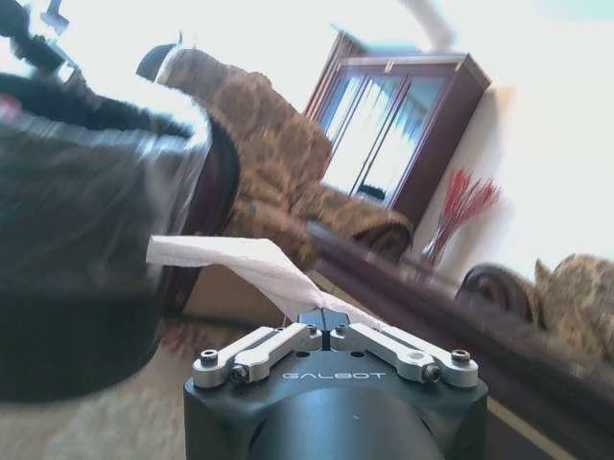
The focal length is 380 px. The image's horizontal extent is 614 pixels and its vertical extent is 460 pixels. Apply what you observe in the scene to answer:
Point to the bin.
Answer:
[87, 201]

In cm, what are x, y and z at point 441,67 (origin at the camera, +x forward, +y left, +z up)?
(281.5, -105.3, 125.2)

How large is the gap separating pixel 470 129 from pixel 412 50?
1.052 meters

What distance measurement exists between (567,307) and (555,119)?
1.575 meters

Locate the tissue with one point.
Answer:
(241,265)

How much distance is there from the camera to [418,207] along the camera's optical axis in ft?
9.750

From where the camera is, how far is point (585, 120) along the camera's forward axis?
7.807ft

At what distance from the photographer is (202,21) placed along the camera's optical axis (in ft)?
10.468

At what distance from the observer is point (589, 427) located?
41.9cm

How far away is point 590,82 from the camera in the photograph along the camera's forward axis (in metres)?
2.431

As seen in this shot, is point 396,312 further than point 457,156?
No

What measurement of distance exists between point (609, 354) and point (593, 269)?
523mm

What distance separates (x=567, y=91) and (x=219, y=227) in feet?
8.671

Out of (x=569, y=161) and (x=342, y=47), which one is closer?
(x=569, y=161)

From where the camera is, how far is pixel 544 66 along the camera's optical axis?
2687 millimetres

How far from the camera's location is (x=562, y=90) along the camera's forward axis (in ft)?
8.343

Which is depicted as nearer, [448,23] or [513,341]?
[513,341]

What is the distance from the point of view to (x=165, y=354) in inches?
39.56

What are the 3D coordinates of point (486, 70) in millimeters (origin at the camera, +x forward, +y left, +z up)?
(3023, -1501, 1325)
